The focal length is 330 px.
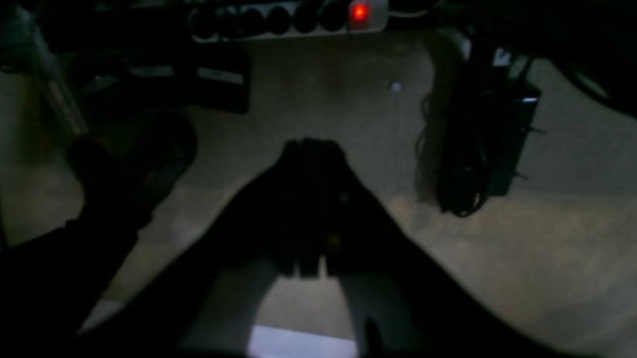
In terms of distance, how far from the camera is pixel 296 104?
0.59 metres

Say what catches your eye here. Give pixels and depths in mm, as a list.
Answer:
- floor (515, 250): 669 mm

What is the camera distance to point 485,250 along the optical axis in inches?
26.88

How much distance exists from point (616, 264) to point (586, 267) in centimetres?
4.8

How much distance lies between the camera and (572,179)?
571mm

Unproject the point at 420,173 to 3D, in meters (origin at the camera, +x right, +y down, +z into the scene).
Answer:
(0.190, -0.009, 0.618)

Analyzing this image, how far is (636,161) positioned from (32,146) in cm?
112.9

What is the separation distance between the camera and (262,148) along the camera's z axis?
64.8 centimetres

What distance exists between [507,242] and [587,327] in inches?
12.04

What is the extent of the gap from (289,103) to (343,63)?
0.12 metres

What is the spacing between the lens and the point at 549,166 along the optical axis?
568mm

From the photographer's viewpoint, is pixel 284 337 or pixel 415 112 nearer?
pixel 415 112

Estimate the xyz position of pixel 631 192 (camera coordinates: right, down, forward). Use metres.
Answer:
(0.527, 0.023, 0.564)

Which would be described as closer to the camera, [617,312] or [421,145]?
[421,145]

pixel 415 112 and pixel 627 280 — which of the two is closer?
pixel 415 112

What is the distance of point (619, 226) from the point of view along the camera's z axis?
60.0cm

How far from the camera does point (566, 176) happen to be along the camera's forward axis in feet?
1.87

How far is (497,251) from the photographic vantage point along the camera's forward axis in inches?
26.68
